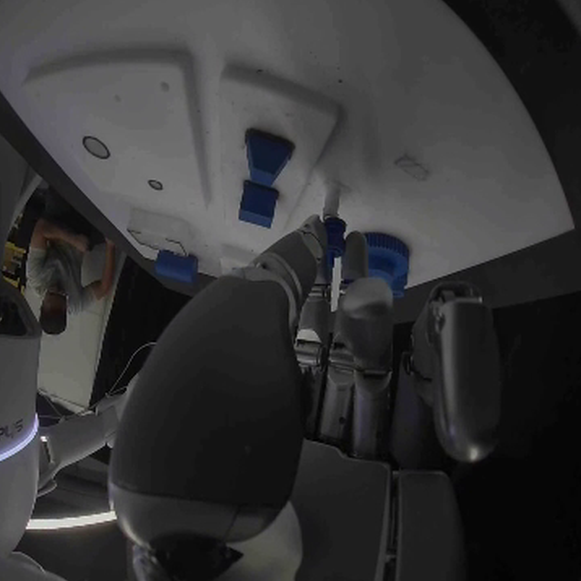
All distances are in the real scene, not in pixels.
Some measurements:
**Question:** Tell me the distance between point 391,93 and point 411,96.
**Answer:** Approximately 0.9 centimeters.

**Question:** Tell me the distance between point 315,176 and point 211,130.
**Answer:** Approximately 6.7 centimeters.

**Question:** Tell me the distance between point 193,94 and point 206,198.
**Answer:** Approximately 8.3 centimeters.

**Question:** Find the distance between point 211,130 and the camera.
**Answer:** About 11.2 centimeters.

